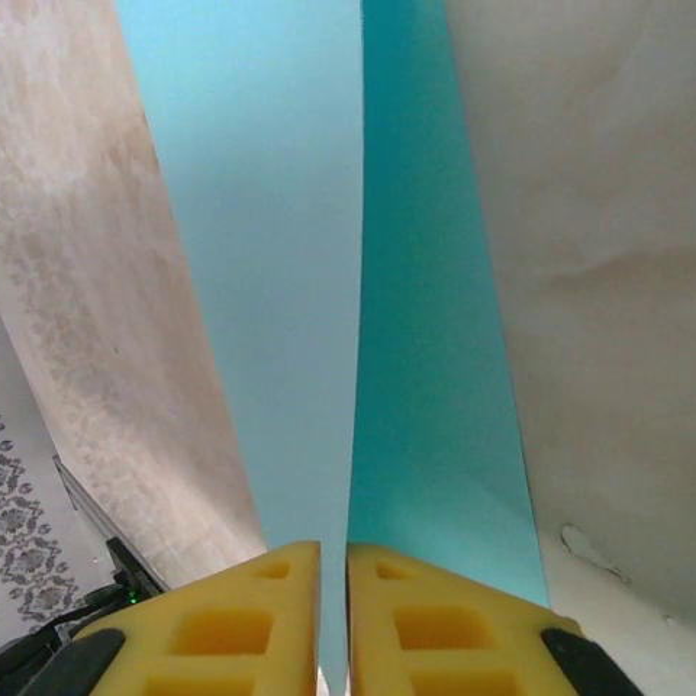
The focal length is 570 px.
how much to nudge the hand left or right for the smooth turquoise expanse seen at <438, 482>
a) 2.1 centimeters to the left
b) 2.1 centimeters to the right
b
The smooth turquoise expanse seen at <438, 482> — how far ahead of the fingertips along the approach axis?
2.3 centimeters
